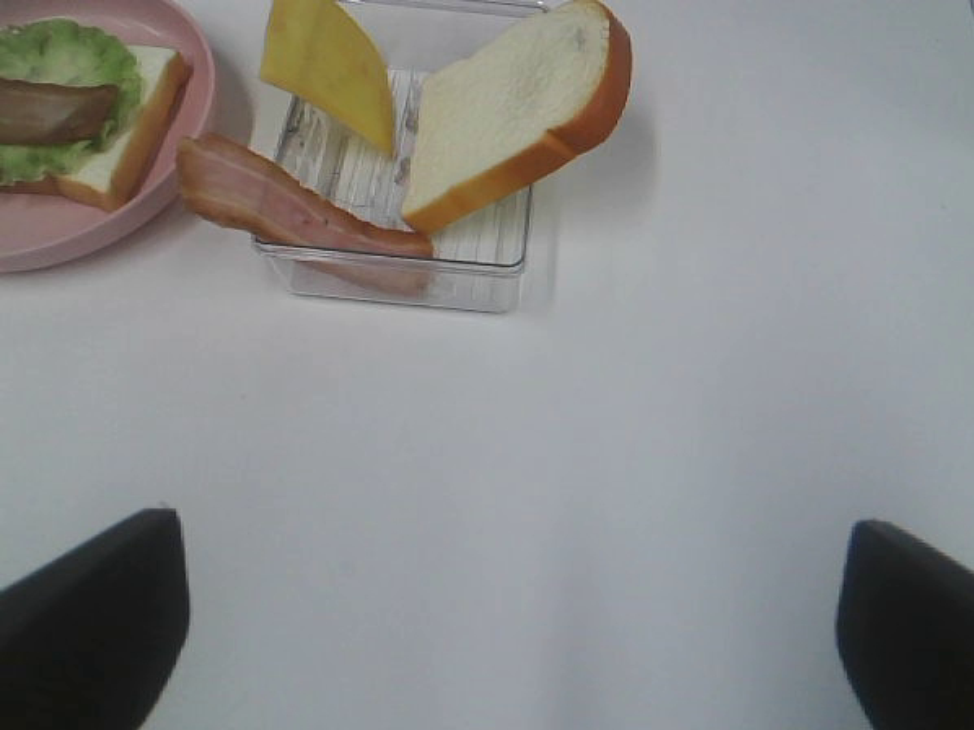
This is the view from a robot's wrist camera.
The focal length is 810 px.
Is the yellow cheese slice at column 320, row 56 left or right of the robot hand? left
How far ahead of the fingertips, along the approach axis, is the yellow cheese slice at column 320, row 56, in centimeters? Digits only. 36.8
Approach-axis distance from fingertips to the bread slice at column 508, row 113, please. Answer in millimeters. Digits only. 316
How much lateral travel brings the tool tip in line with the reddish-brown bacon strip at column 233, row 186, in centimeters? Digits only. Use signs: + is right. -12.6
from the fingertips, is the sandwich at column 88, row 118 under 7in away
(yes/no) No
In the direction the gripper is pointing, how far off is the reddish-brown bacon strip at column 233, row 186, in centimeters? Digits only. 28.2
